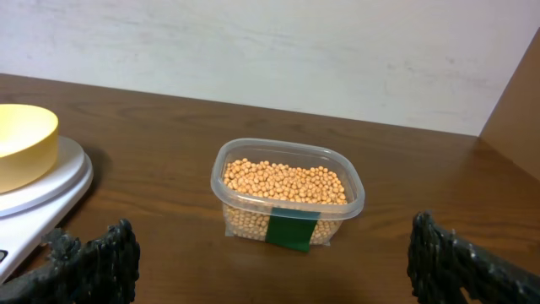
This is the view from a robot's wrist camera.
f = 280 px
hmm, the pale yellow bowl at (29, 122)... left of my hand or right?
left
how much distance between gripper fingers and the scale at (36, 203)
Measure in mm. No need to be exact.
275 mm
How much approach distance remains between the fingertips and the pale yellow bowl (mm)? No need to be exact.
217 mm
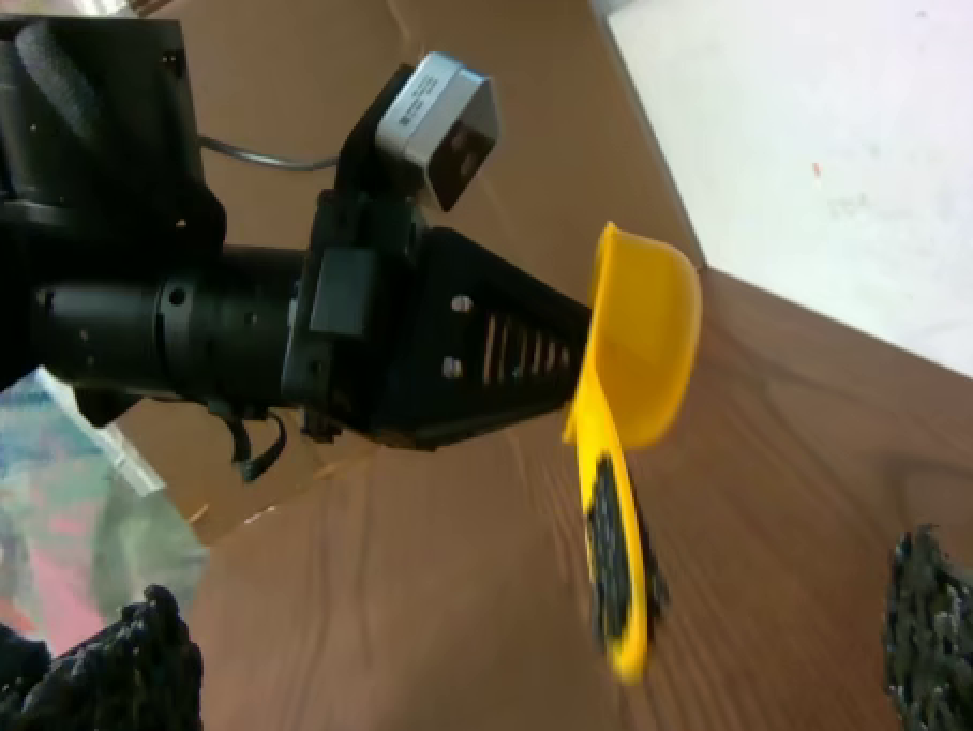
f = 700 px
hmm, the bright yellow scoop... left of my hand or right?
right
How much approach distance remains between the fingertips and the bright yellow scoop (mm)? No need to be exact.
106 mm
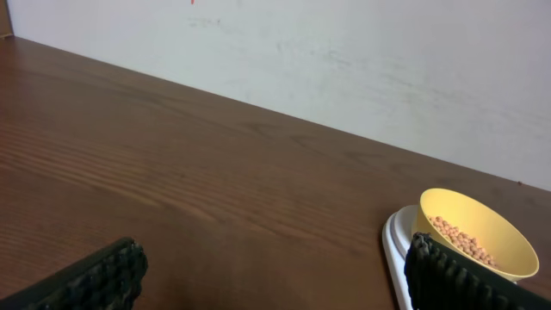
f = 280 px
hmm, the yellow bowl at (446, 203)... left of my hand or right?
right
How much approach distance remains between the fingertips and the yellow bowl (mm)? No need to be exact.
217 mm
